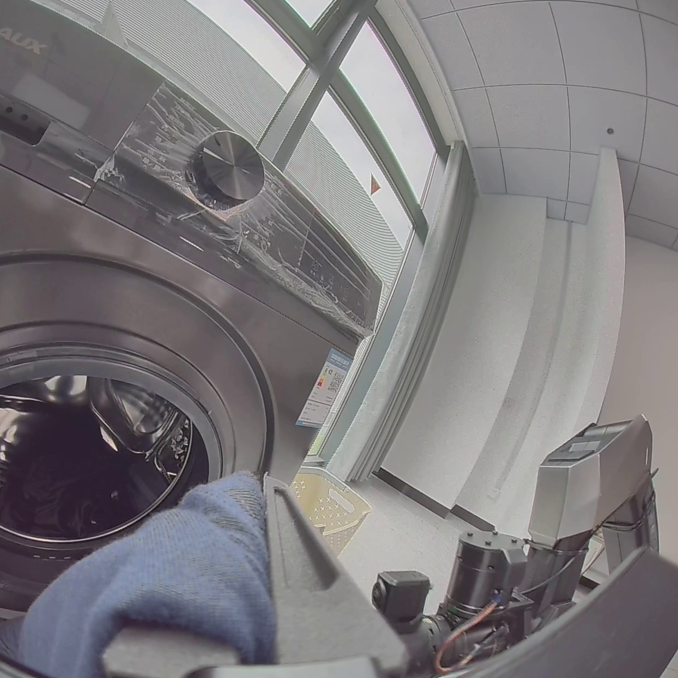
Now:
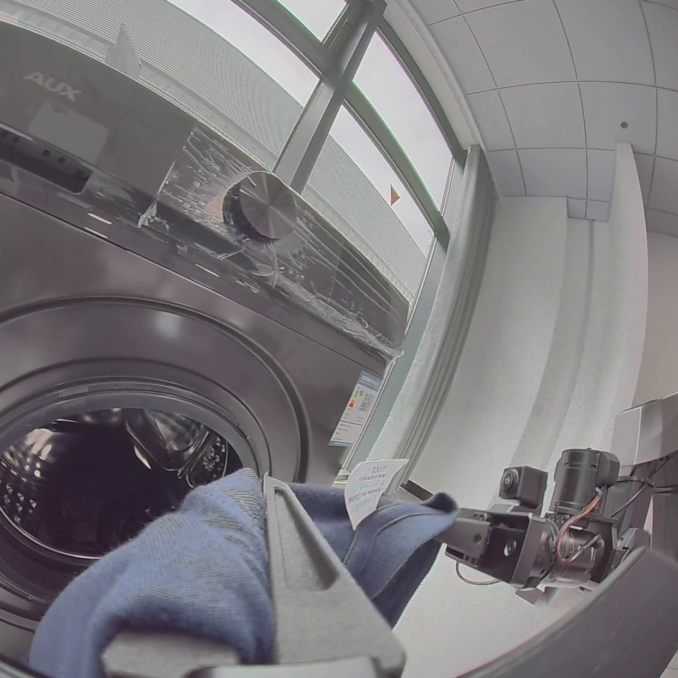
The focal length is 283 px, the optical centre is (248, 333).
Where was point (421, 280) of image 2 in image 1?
[397, 271]
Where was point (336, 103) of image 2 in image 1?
[320, 88]
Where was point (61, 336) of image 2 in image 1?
[11, 296]
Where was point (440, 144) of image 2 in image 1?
[424, 139]
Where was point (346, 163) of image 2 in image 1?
[328, 150]
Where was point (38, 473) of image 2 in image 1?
[2, 455]
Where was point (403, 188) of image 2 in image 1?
[383, 178]
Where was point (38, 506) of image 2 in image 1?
[2, 489]
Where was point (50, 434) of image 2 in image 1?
[14, 414]
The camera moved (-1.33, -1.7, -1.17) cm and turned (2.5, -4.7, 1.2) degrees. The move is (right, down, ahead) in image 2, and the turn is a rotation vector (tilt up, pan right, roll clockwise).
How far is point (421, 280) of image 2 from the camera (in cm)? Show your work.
Same point in image 1: (397, 271)
Lens distortion: too large to triangulate
Estimated depth: about 189.5 cm
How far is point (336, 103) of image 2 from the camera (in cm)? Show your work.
Same point in image 1: (320, 88)
Lens distortion: too large to triangulate
Estimated depth: about 100.3 cm
